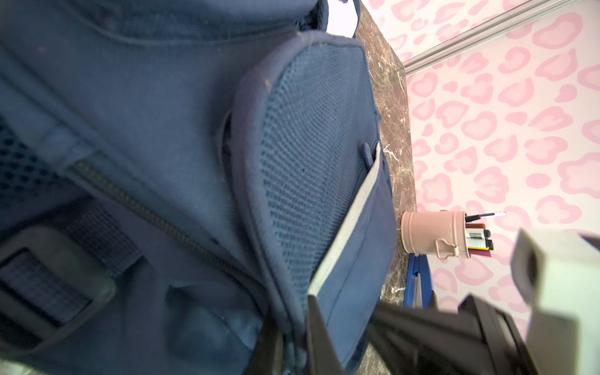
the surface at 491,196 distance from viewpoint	54.6 centimetres
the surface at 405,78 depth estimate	64.4 centimetres
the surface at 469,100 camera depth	59.0 centimetres
